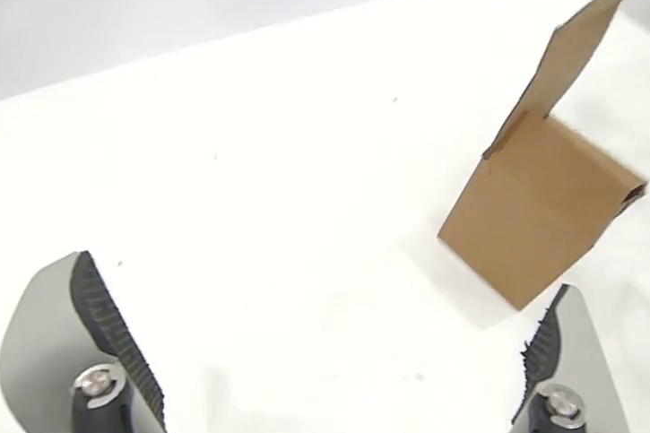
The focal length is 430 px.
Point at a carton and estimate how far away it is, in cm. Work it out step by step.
Location: (543, 216)
Edges: (516, 104), (646, 179)
Size in pixels = sqrt((646 - 516)**2 + (179 - 104)**2) = 150 px
True size ~ 7.9 cm
Distance = focal length * true size / size in pixels = 430 * 7.9 / 150 = 22.6 cm
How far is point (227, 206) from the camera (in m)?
0.307
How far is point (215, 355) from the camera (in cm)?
25.0
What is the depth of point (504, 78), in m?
0.442
